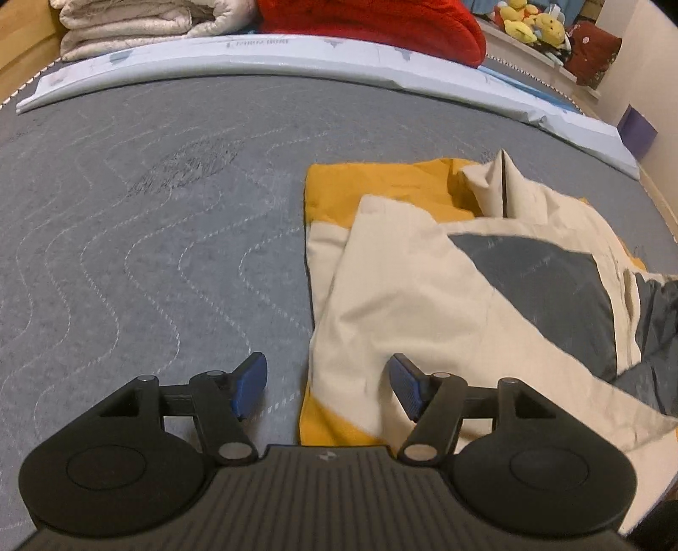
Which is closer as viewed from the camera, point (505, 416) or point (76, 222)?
point (505, 416)

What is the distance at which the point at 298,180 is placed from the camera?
0.326 m

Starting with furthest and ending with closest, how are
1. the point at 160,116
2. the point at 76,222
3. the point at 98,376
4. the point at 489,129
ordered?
1. the point at 489,129
2. the point at 160,116
3. the point at 76,222
4. the point at 98,376

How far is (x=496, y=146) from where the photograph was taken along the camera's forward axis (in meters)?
0.478

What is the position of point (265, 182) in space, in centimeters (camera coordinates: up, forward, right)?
(10.7, 31.8, -7.2)

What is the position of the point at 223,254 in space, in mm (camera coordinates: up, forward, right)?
(26, 263, -95)

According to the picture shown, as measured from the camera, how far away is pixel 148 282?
0.237m

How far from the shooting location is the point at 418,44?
0.583 metres

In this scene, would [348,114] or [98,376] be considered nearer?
[98,376]

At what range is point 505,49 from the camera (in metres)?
0.914

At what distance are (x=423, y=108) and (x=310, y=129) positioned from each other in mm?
252

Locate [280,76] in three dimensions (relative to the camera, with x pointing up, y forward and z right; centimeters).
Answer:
(37.2, 47.2, -9.4)

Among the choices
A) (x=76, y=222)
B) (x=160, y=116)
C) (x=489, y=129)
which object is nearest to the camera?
(x=76, y=222)

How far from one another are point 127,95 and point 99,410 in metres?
0.578

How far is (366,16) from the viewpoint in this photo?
0.520 meters

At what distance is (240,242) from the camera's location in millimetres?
273

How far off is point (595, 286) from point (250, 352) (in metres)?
0.315

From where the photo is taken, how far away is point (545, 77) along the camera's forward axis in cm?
97.4

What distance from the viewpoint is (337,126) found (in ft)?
1.317

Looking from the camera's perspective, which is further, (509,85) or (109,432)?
(509,85)

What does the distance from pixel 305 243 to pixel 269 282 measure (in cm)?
5.2

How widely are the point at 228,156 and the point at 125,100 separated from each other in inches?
11.44

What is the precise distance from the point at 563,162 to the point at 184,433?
31.87 inches
